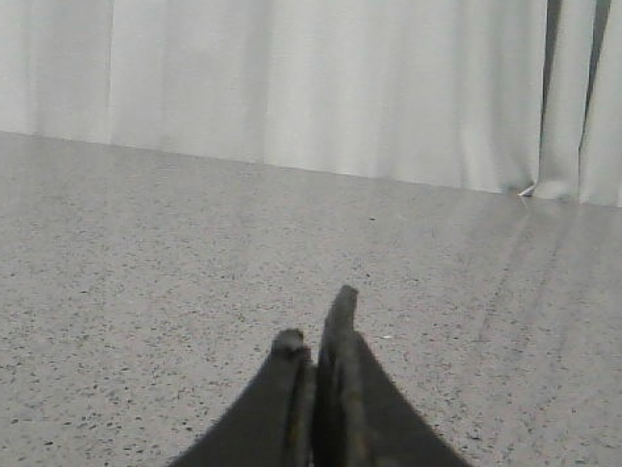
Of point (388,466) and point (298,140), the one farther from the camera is point (298,140).
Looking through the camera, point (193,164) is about 75.3 cm away.
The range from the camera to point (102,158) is 72.0 cm.
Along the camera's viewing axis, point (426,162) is 79.9 cm out.
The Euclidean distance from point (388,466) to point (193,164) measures 70.3 cm.
